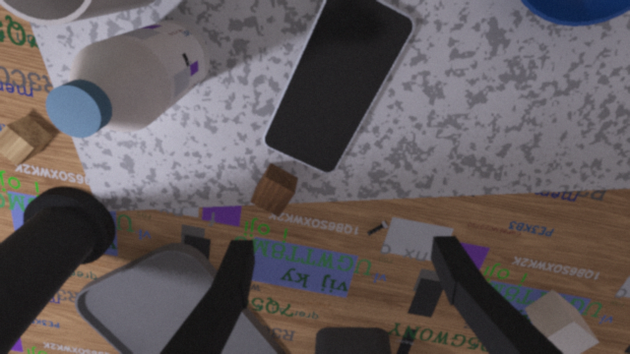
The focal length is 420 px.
Out of the block at (23, 140) and the tray at (160, 303), closest to the camera is the block.
The picture puts the bottle at (129, 79) at a depth of 251 millimetres.
The spot at pixel (419, 207) lies at roughly 427 millimetres from the camera.
The offset in depth of the bolt at (378, 227) relative to the phone at (337, 80) is 71 millimetres.
The 3D distance between the bolt at (378, 227) and the spot at pixel (56, 185) comes to 341 millimetres.
Along the camera's viewing axis, the cube at (275, 190) is 390 millimetres out.
